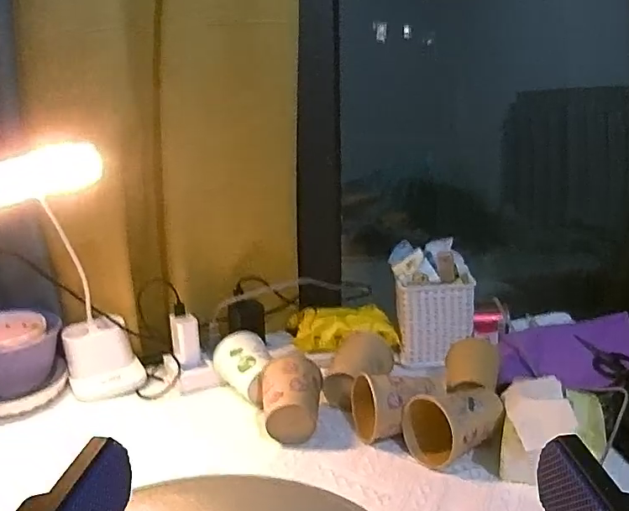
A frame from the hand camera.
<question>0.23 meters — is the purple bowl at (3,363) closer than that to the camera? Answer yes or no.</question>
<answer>no</answer>
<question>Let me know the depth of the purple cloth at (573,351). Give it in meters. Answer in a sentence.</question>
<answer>The purple cloth at (573,351) is at a depth of 0.608 meters.</answer>
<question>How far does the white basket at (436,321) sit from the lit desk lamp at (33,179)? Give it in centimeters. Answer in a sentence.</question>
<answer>distance from the lit desk lamp at (33,179) to the white basket at (436,321) is roughly 52.7 centimeters</answer>
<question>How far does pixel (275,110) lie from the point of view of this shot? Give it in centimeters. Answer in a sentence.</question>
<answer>In camera coordinates, pixel (275,110) has a depth of 64.8 centimeters.</answer>
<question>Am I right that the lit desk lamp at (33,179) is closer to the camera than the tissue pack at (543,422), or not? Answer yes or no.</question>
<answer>no</answer>
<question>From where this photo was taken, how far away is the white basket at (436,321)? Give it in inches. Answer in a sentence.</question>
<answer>Seen from the camera, the white basket at (436,321) lies at a depth of 26.5 inches.</answer>
